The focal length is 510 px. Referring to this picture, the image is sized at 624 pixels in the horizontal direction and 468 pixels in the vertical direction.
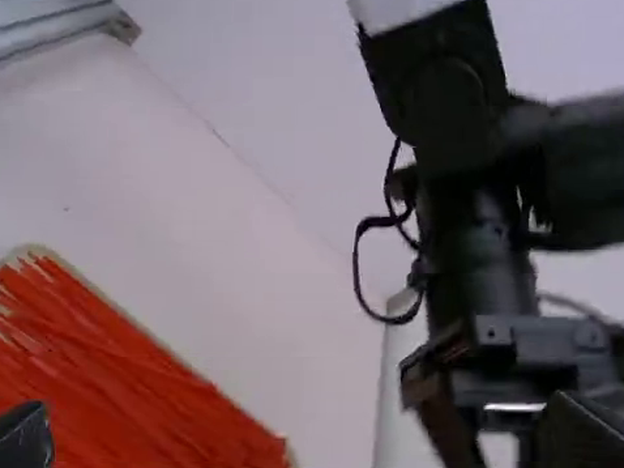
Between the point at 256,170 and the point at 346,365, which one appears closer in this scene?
the point at 346,365

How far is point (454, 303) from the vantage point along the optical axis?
24.9cm

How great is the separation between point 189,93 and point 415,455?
627mm

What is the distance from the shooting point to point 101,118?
0.649 metres

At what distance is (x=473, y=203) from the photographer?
262mm

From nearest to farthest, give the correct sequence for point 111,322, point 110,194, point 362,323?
1. point 111,322
2. point 110,194
3. point 362,323

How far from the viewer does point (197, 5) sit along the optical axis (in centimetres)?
74.1

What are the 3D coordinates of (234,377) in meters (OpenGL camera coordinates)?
(-0.088, -0.161, -0.575)

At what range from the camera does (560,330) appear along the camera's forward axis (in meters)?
0.215

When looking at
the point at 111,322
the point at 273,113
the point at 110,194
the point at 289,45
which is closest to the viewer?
the point at 111,322

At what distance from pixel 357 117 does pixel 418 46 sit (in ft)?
1.878

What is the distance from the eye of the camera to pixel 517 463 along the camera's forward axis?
24.1cm

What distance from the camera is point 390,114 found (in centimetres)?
24.4

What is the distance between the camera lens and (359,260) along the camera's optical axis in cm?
92.5

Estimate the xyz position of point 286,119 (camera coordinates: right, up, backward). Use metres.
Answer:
(-0.040, 0.180, -0.808)

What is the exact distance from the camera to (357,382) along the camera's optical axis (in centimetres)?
75.6

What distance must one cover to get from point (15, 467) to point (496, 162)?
244 mm

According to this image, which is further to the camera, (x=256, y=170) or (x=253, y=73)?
(x=256, y=170)

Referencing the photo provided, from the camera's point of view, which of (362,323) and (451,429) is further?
(362,323)

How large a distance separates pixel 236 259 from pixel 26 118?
11.95 inches

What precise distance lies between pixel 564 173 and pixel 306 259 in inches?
23.97

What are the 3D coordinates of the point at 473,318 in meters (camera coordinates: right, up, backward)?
(0.066, -0.035, -0.212)

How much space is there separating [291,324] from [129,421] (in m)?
0.297
